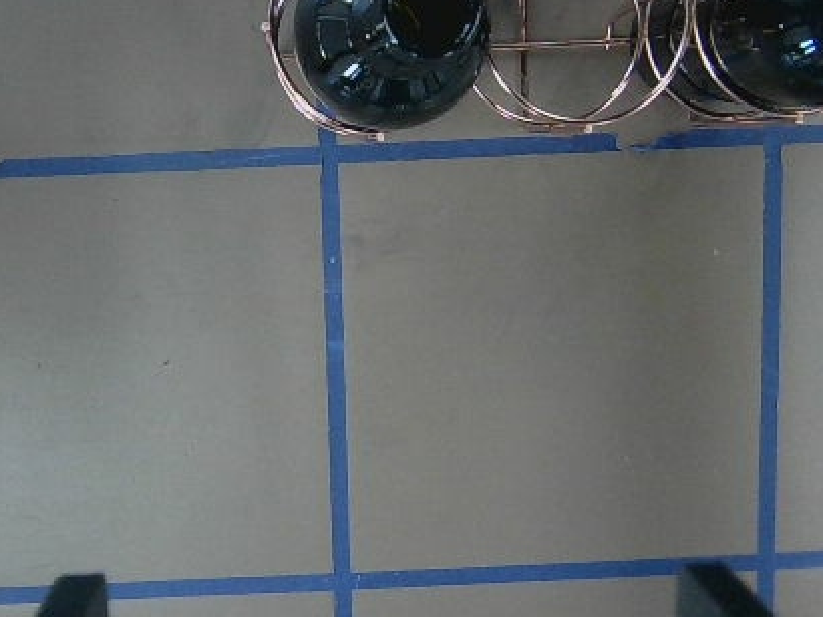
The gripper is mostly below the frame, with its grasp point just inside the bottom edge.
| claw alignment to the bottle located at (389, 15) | Right by 1 cm; up by 11 cm |
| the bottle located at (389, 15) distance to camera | 24 cm |
